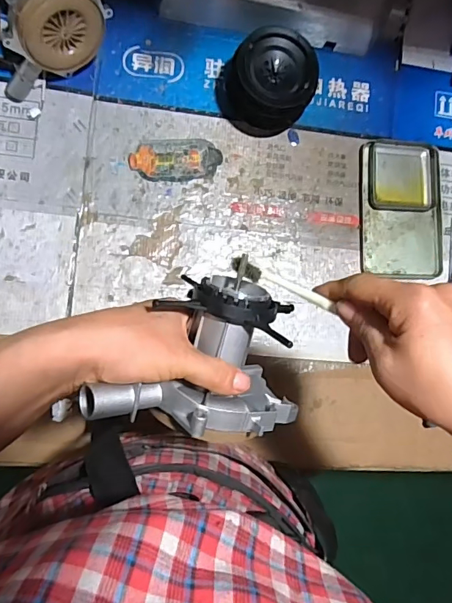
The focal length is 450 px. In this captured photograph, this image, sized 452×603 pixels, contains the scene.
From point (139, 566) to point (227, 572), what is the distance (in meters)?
0.043

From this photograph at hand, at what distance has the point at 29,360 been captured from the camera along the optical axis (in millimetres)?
270

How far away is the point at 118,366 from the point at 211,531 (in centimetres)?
11.2

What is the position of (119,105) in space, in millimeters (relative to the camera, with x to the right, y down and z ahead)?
(-143, -263, 608)

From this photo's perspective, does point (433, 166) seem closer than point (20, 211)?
No

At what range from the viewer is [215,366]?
31.1cm

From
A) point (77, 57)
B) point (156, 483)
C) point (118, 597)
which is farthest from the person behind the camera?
point (77, 57)

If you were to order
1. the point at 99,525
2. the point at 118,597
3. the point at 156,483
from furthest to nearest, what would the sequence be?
the point at 156,483 > the point at 99,525 > the point at 118,597

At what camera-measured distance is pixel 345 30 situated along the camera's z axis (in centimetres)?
62.0

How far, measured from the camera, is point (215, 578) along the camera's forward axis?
21.3cm

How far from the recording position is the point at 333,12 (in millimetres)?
604

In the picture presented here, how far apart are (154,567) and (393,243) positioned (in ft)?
1.805

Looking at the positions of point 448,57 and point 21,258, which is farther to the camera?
point 448,57

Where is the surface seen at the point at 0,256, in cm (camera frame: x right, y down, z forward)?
(-28.7, -5.7, 57.6)

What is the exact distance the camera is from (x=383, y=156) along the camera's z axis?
639 mm

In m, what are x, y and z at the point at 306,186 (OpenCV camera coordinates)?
(0.113, -0.160, 0.634)

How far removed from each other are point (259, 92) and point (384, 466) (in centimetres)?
51.9

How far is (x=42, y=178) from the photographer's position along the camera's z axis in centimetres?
58.7

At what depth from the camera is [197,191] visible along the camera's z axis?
2.012 ft

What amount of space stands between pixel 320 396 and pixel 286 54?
438 mm

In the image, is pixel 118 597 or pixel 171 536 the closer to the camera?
pixel 118 597

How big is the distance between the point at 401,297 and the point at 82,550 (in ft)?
0.702

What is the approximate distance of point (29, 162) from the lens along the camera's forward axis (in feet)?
1.925
